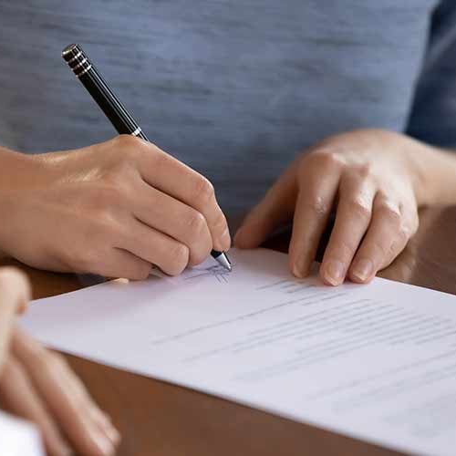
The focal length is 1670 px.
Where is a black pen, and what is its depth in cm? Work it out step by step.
Pixel: (112, 108)
Edges: (68, 46), (231, 270)
Size in pixels = √((231 − 68)² + (270 − 46)²) = 277 px
Physical size ≈ 12.5 cm
Distance = focal length × physical size / size in pixels = 1670 × 12.5 / 277 = 75.4 cm
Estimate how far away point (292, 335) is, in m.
0.672
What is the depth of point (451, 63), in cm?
102.6
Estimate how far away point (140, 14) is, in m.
0.934
